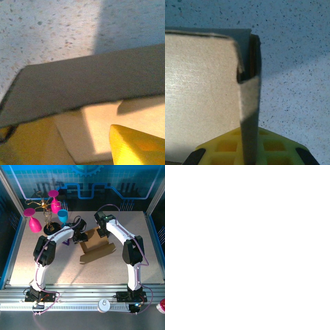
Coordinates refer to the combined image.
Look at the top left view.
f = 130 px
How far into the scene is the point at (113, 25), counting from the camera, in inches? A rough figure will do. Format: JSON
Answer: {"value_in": 5}
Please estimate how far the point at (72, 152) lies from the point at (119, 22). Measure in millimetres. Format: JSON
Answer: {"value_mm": 144}
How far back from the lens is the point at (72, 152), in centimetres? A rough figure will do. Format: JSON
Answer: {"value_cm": 15}
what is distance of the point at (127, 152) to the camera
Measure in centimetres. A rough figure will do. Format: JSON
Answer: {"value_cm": 7}
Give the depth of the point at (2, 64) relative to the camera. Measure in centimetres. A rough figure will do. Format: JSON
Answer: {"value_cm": 11}
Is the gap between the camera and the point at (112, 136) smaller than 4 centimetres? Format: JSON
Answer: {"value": false}
